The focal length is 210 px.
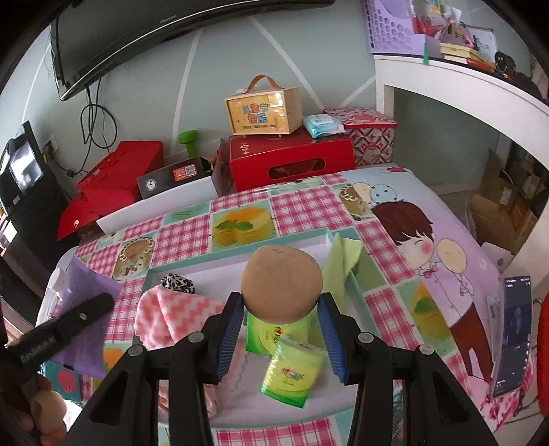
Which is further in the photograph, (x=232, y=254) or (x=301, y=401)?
(x=232, y=254)

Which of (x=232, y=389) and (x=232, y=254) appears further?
(x=232, y=254)

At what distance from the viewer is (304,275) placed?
11.8cm

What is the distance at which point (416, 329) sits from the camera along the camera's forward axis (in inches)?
7.73

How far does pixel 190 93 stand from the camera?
1.763 feet

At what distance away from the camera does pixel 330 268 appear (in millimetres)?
246

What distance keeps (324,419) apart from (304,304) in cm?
15.4

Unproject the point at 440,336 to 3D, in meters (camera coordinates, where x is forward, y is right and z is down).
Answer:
(0.179, 0.194, 0.113)

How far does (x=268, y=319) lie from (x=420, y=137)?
41.29 inches

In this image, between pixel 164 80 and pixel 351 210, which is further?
pixel 164 80

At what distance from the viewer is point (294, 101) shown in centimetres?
49.8

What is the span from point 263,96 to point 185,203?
35.6 centimetres

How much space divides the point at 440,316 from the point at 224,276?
0.30m

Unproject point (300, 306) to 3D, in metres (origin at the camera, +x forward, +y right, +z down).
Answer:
(0.113, 0.012, 0.036)

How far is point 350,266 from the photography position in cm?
23.9

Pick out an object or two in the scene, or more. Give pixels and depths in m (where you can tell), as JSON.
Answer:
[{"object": "light green cloth", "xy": [339, 267], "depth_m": 0.244}, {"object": "yellow handled case", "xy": [263, 111], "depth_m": 0.511}, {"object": "worktop", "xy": [308, 205], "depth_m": 0.383}, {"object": "phone", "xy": [512, 333]}, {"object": "shallow teal-rimmed tray", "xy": [240, 255], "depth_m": 0.305}, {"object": "round tan ball", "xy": [281, 283], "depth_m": 0.118}]

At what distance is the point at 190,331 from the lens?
195 mm

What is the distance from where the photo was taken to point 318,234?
0.30m
